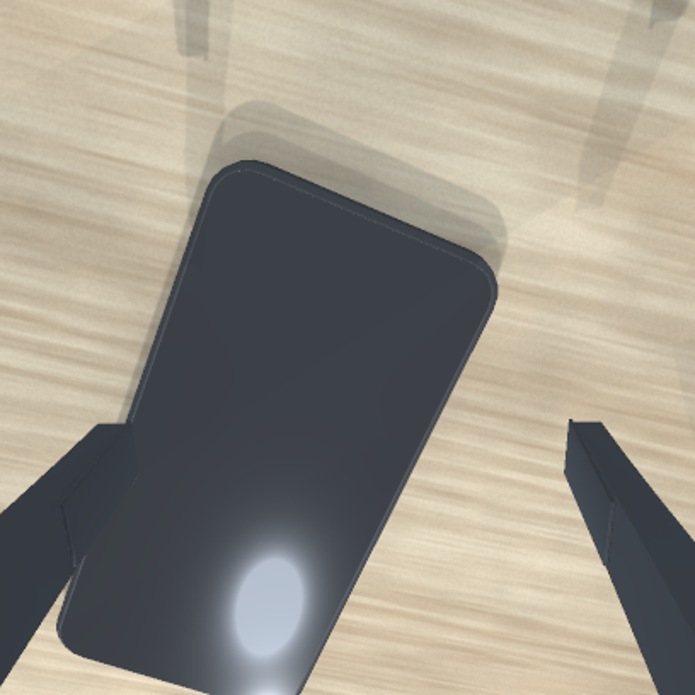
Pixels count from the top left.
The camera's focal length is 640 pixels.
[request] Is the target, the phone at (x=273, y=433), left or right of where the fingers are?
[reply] Left
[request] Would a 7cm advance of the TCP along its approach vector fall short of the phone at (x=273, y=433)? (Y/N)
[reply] N
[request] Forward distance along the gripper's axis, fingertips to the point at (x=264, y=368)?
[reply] About 36mm
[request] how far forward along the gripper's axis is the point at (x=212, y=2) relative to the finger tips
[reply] About 45mm
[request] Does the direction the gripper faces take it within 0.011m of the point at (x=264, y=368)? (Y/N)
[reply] N
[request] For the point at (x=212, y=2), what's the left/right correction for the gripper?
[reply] 32mm to the left
